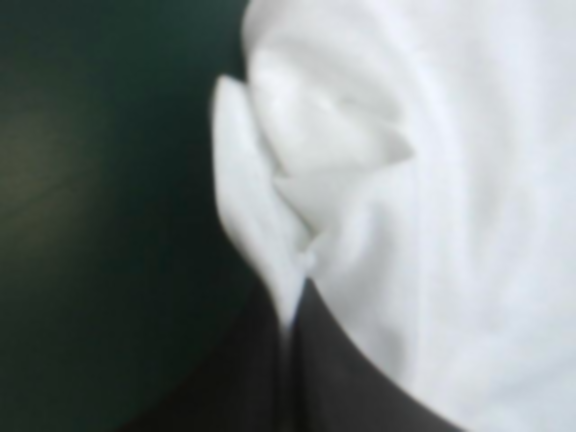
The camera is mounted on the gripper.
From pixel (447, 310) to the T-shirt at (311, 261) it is 0.063m.
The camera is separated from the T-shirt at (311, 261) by 0.162m.
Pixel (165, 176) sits 0.152m from the camera.
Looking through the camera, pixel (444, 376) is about 0.185m away.
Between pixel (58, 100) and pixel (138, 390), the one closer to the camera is pixel (58, 100).
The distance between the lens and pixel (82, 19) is 0.138m.
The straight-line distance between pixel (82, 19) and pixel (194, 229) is 0.076m.
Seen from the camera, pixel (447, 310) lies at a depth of 0.181m.
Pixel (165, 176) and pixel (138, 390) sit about 0.083m from each other.
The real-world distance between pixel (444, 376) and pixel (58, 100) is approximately 0.177m.
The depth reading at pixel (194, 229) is 0.158m.
